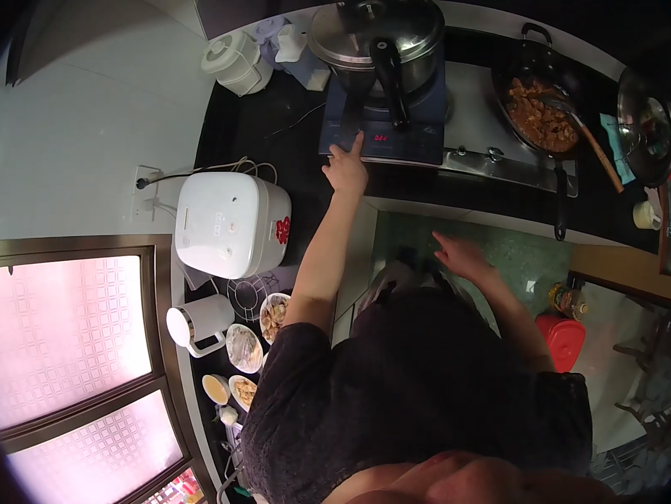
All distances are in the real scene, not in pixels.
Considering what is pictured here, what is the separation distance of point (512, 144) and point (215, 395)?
4.750 feet

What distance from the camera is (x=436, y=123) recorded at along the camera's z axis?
51.8 centimetres

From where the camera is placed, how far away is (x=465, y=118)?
60.8 centimetres

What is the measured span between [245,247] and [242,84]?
621 mm

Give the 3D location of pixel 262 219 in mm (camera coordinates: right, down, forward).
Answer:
(-182, -79, 622)

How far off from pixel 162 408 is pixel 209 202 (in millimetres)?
881

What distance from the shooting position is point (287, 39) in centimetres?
51.2

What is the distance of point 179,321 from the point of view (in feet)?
2.31

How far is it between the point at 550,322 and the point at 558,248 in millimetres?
517

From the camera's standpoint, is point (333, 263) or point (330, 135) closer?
point (333, 263)

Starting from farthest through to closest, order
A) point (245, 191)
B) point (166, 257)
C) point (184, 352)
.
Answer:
point (184, 352) > point (166, 257) > point (245, 191)

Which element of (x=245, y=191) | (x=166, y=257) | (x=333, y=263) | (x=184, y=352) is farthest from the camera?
(x=184, y=352)

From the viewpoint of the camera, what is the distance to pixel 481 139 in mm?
611

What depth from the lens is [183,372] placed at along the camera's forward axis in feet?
2.85

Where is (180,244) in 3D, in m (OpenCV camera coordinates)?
(-0.489, -0.024, 0.706)

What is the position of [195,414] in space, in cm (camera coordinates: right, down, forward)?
(-66.3, 75.1, 89.5)

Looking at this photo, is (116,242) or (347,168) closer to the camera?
(347,168)

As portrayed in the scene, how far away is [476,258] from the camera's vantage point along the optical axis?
434mm

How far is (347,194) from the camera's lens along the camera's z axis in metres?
0.49

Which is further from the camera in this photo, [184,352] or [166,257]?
[184,352]

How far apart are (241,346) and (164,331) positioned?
315 mm

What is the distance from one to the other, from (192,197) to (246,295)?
1.229ft

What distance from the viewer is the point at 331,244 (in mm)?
469
